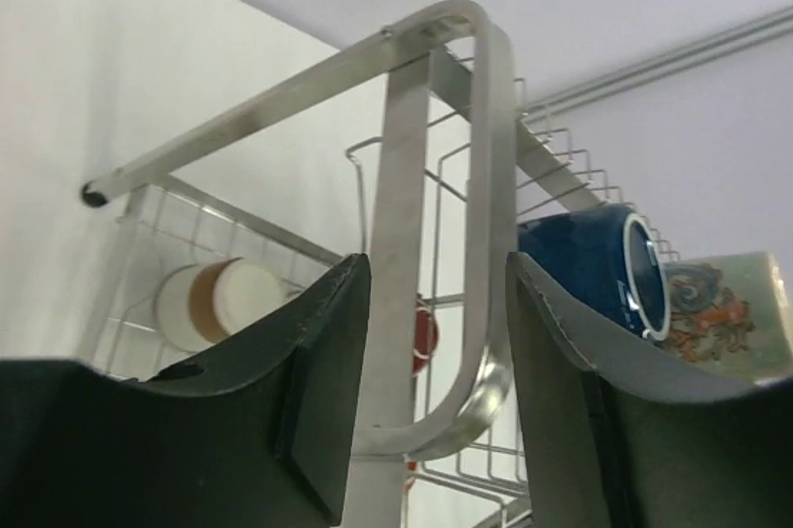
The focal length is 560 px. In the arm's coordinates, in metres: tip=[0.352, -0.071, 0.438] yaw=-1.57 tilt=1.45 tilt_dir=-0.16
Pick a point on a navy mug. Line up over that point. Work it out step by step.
Navy mug: pixel (597, 266)
Going straight down, the gripper lands: left of the image
Offset right in the image ≈ 0.147 m
Offset up in the image ≈ 0.048 m
Image right, in the arm's axes = (cos(yaw), sin(yaw)) = (cos(-1.57), sin(-1.57)) = (0.001, -1.000)
Image up, in the arm's axes = (-sin(yaw), cos(yaw)) = (1.000, 0.001)
Move = offset right × image right + offset up × image up = 0.147 × (0.001, -1.000) + 0.048 × (1.000, 0.001) = (0.048, -0.147) m
New position = tip + move = (0.352, -0.071) + (0.048, -0.147) = (0.400, -0.218) m
Length of the move = √(0.048² + (-0.147)²) = 0.155 m
Lined up already (within 0.02 m)? 0.155 ≥ 0.02, so no
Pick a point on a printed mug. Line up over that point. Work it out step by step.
Printed mug: pixel (726, 306)
Going straight down, the gripper lands: left of the image
Offset right in the image ≈ 0.236 m
Offset up in the image ≈ 0.041 m
Image right, in the arm's axes = (cos(yaw), sin(yaw)) = (cos(-1.57), sin(-1.57)) = (0.001, -1.000)
Image up, in the arm's axes = (-sin(yaw), cos(yaw)) = (1.000, 0.001)
Move = offset right × image right + offset up × image up = 0.236 × (0.001, -1.000) + 0.041 × (1.000, 0.001) = (0.041, -0.236) m
New position = tip + move = (0.352, -0.071) + (0.041, -0.236) = (0.393, -0.307) m
Length of the move = √(0.041² + (-0.236)²) = 0.240 m
Lined up already (within 0.02 m)? 0.240 ≥ 0.02, so no
